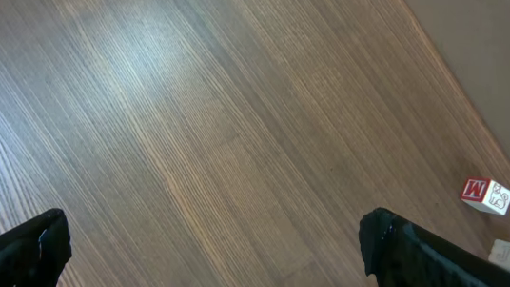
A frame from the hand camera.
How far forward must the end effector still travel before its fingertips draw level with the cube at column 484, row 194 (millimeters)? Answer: 205 millimeters.
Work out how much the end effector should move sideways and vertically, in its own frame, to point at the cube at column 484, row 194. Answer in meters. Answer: Right: 0.304 meters and down: 0.163 meters.
